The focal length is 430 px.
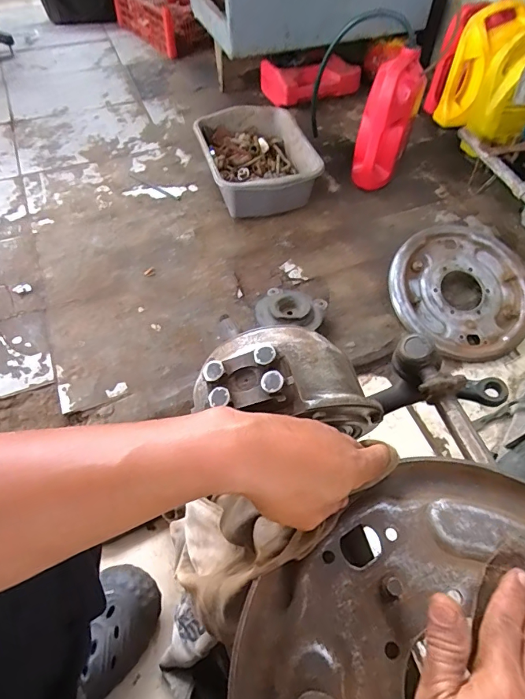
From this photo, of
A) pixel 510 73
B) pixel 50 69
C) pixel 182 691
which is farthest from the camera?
pixel 50 69

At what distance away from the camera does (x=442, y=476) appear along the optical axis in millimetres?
348

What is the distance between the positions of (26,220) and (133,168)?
0.965ft

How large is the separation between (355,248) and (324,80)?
547 mm

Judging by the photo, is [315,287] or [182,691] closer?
[182,691]

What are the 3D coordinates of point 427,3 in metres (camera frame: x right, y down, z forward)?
(0.401, -0.841, 1.036)

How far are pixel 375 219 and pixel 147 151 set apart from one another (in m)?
0.64

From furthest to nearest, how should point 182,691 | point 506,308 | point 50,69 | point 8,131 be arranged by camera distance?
1. point 50,69
2. point 8,131
3. point 506,308
4. point 182,691

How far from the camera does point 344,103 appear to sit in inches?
49.62

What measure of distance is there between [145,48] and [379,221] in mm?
992

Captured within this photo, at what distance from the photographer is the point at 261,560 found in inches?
12.09

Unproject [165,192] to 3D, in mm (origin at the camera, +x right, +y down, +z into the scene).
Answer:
(-244, -395, 1075)

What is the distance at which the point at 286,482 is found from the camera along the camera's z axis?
0.25 m

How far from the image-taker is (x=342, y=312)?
880 mm

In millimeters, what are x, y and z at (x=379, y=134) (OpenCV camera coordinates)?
(260, -478, 948)

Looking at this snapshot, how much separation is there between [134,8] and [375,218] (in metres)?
1.11

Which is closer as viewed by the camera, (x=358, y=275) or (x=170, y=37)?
(x=358, y=275)

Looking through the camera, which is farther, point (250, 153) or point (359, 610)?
point (250, 153)

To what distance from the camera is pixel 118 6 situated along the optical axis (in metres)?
1.37

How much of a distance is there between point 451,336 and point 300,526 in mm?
683

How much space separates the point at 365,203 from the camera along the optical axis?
3.512 ft

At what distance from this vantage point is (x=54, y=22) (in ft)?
4.71

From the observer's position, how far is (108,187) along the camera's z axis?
1075 millimetres
